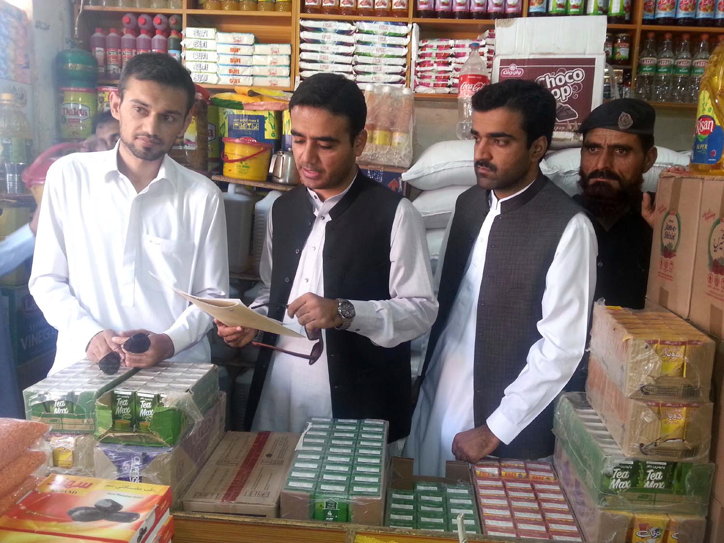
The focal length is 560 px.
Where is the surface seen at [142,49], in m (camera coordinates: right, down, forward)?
(-1.27, -1.29, 3.26)

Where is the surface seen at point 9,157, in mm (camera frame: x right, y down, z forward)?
(-1649, -533, 2627)

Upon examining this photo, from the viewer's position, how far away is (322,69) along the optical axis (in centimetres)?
316

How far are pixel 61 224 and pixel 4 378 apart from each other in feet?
2.38

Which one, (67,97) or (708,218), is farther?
(67,97)

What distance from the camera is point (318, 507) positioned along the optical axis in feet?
3.03

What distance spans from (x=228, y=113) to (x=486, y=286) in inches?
64.3

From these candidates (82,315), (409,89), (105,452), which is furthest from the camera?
(409,89)

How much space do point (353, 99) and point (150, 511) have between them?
1.14 m

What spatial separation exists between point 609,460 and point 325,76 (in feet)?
3.78

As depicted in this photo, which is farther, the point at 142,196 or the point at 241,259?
the point at 241,259

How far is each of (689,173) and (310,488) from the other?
3.35ft

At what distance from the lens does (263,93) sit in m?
2.80

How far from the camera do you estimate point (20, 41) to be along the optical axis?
2.89 meters

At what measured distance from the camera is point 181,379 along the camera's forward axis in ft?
3.44

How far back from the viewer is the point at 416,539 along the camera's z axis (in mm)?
893

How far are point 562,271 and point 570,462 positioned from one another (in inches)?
21.1

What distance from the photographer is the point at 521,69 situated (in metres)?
2.37

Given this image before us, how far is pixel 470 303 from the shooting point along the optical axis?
1.66 meters

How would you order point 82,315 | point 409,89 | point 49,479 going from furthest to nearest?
point 409,89
point 82,315
point 49,479

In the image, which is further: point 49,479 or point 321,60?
point 321,60

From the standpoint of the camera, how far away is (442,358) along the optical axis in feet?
5.64

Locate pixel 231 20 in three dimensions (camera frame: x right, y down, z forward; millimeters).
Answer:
(-769, -1484, 3320)
